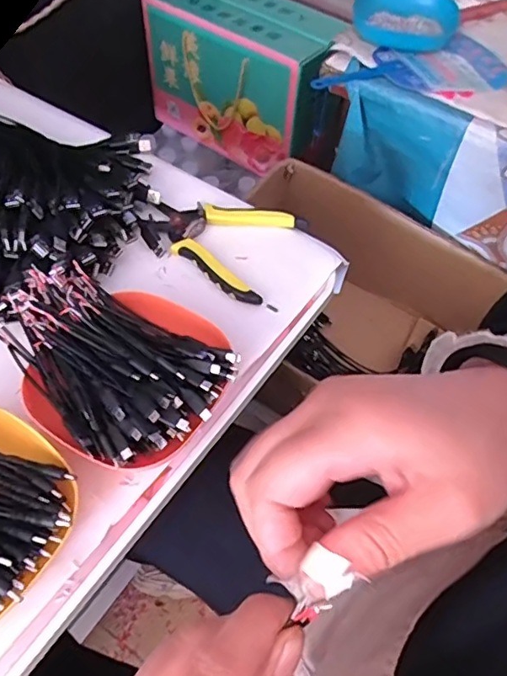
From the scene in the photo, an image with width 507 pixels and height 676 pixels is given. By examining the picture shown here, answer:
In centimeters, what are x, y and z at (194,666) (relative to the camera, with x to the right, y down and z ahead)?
(-1.8, 10.2, 17.3)

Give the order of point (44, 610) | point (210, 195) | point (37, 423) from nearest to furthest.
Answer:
point (44, 610)
point (37, 423)
point (210, 195)

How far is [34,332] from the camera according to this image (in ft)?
1.375

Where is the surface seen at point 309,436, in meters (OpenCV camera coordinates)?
(0.020, 0.035, 0.195)

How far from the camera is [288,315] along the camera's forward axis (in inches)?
18.96

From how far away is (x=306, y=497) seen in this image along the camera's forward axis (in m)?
0.192

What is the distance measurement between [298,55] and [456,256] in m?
0.380

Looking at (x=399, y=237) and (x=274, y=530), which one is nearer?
(x=274, y=530)

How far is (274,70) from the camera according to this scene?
32.73 inches

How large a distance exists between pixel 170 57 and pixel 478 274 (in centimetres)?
63.4

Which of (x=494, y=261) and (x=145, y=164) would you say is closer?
(x=145, y=164)

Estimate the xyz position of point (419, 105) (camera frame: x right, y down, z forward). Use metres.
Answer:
(0.196, -0.274, 0.641)

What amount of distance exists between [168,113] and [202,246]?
2.094 feet

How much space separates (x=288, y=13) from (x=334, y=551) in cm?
90.6

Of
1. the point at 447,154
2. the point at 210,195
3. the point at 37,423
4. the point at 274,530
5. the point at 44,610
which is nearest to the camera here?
the point at 274,530

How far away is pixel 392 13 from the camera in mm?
727

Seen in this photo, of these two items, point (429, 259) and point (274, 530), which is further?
point (429, 259)

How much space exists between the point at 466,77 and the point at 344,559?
65.8 cm

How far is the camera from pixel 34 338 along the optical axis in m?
0.417

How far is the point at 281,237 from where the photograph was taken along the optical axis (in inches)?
20.80

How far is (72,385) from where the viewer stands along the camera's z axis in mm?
389

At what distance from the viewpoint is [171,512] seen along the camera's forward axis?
0.490m

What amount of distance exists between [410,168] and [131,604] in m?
0.727
